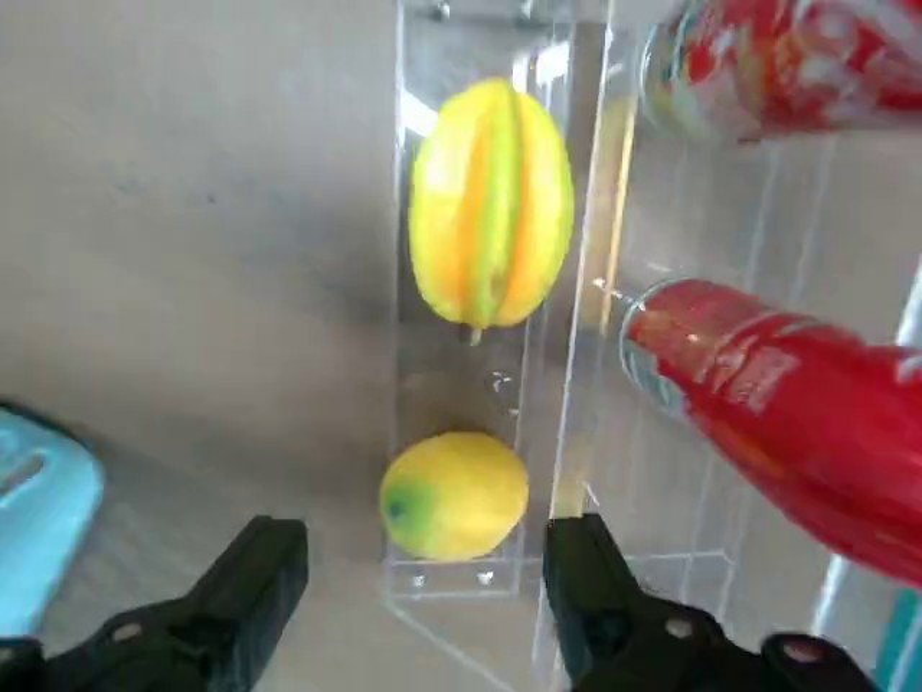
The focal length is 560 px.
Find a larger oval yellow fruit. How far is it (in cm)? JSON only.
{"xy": [490, 201], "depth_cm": 21.8}
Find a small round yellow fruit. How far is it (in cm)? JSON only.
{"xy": [454, 496], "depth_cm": 25.2}
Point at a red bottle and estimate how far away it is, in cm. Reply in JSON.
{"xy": [784, 404], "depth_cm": 13.6}
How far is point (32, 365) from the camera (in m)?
0.277
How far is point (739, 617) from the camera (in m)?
0.386
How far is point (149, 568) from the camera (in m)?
0.318
